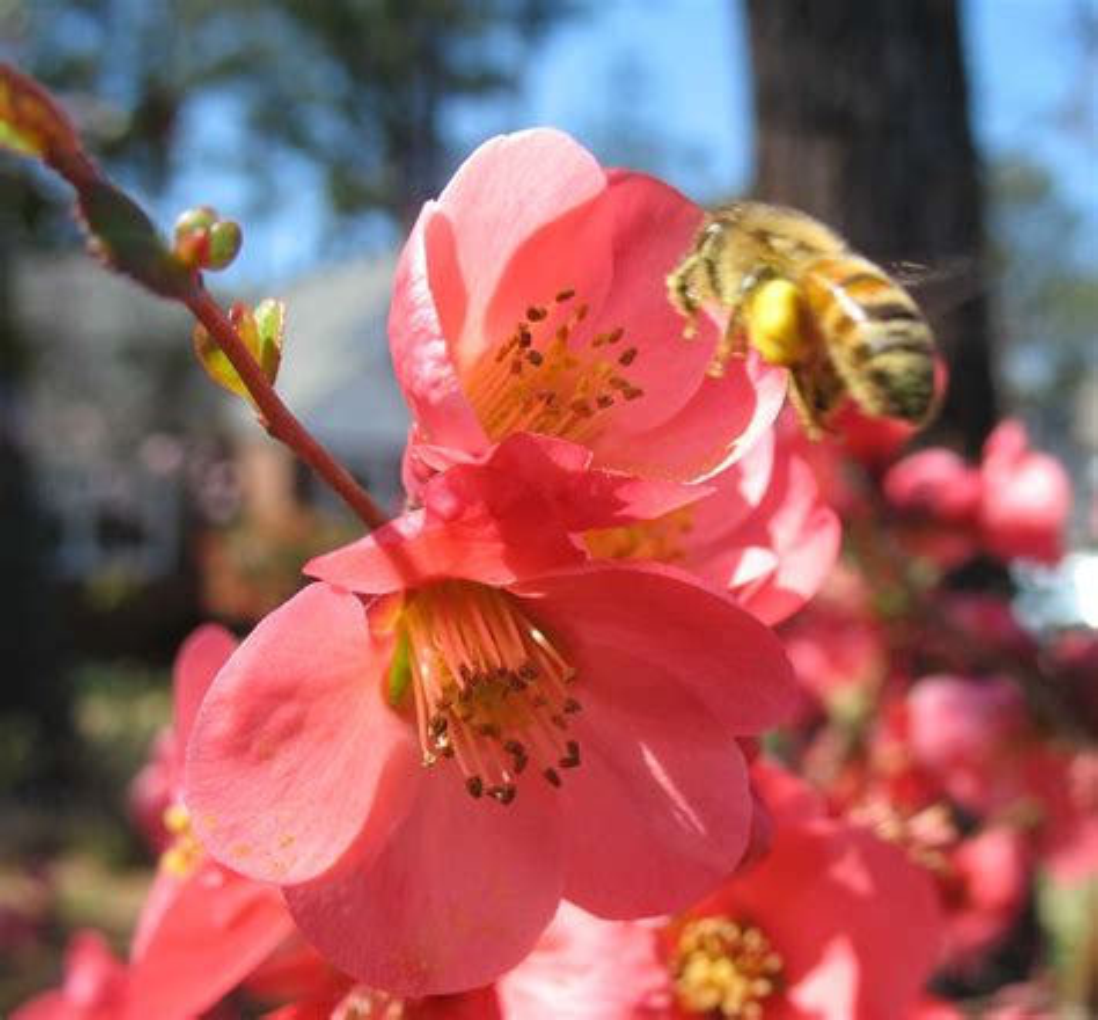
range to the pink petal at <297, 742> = 10.3 cm
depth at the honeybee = 11.9 cm
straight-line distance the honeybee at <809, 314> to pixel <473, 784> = 3.3 cm
